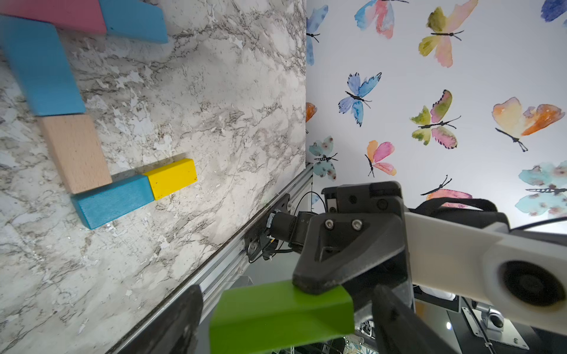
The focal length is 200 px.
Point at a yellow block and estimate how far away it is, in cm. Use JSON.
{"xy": [170, 178], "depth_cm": 24.8}
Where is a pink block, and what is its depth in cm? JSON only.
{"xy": [52, 12], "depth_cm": 14.6}
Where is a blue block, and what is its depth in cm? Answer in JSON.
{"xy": [135, 21], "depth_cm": 19.1}
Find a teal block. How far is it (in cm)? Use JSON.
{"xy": [114, 201], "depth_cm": 19.9}
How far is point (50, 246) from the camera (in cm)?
17.4
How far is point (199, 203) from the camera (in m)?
0.314
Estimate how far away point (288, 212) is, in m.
0.605
